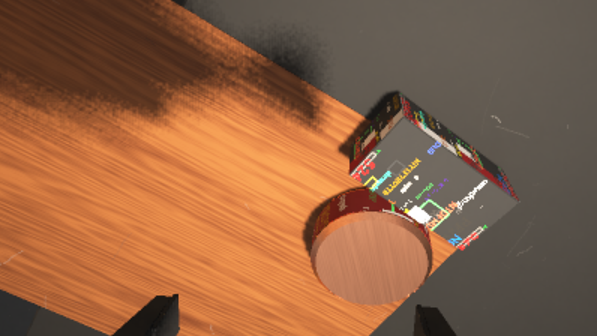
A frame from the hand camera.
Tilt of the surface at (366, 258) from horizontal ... 0 deg
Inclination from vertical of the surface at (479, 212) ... 90 deg
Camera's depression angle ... 58 deg
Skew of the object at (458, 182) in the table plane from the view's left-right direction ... 35 deg
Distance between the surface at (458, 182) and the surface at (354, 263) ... 9 centimetres
